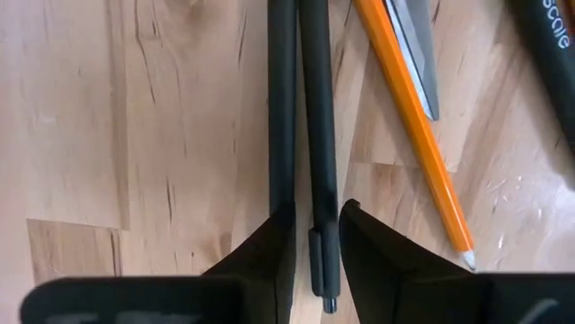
Is it the case that the dark pen at 319,135 is closer to the camera than the spot at 98,283?

No.

Camera distance of the spot at 282,240? A rough figure will do.

Approximately 73mm.

is the spot at 210,22 nearer to camera compared to the spot at 25,292

Yes.

What's the depth to the spot at 392,116? A rough figure will do.

Approximately 108mm.

How far is the spot at 216,122 from me, looking through this camera? A rough figure will do.

Approximately 110mm.

What's the range from the camera to the spot at 168,226? A rough figure will do.

Approximately 121mm.

